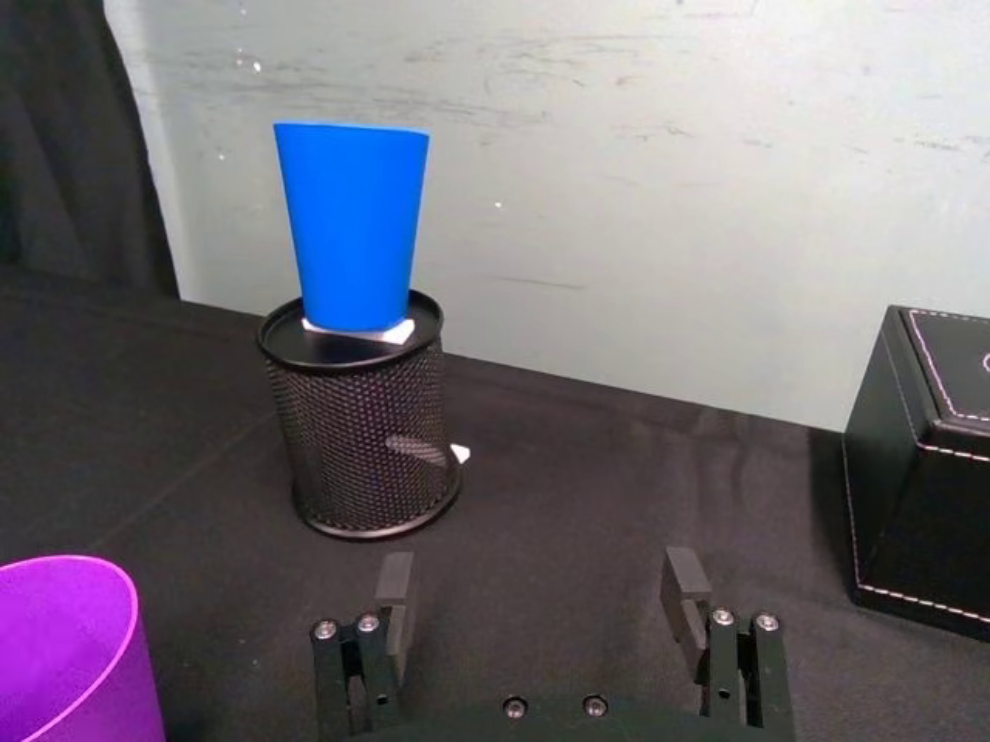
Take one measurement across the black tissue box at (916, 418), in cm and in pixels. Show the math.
Real size ≈ 15.0 cm
Opposite edges: (916, 309), (916, 619)
Size in pixels = 619 − 309 = 310 px
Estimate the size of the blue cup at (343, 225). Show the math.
Real size ≈ 8.1 cm
Opposite edges: (336, 330), (351, 126)
Size in pixels = √((351 − 336)² + (330 − 126)²) = 205 px
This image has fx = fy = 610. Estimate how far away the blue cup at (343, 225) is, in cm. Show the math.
Distance = focal length × real size / size in pixels = 610 × 8.1 / 205 = 24.1 cm
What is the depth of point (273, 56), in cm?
73.3
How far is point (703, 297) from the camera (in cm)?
67.3
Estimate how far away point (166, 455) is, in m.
0.35
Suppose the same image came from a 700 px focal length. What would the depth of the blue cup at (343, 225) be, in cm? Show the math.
Distance = focal length × real size / size in pixels = 700 × 8.1 / 205 = 27.7 cm
